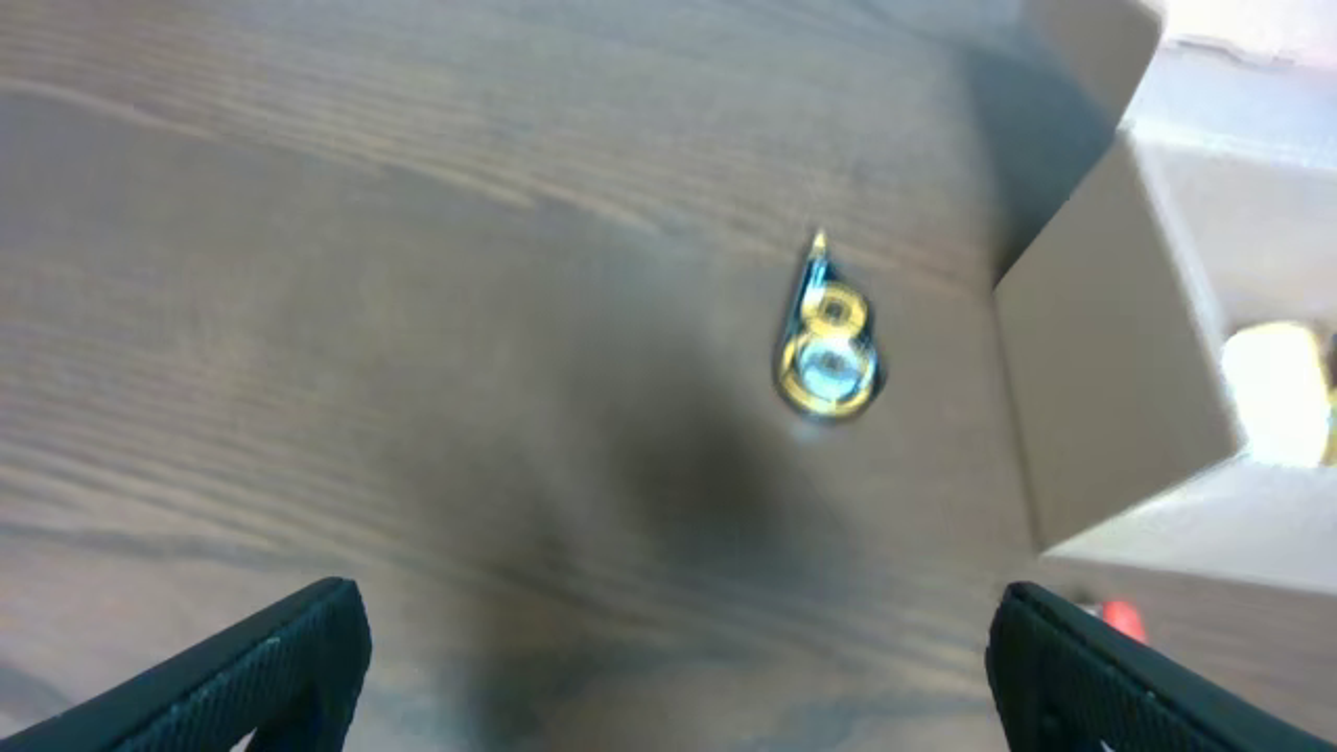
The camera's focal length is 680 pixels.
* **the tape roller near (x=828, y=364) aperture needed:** 3.8cm.
